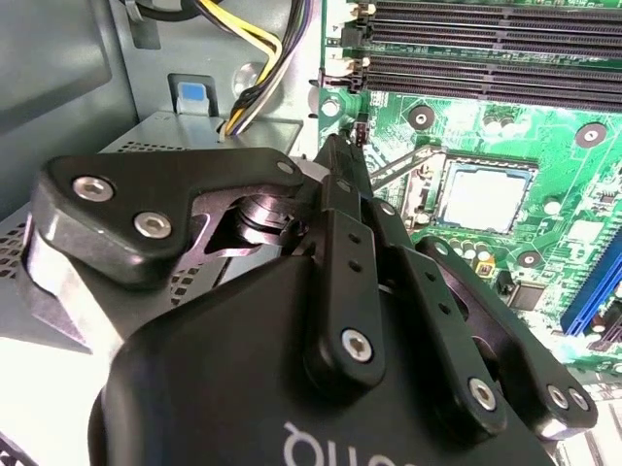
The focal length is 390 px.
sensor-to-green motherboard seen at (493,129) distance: 17 centimetres
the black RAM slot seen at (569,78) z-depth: 16 centimetres
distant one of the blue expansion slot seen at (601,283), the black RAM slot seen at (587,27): The blue expansion slot
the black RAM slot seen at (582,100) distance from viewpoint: 16 centimetres
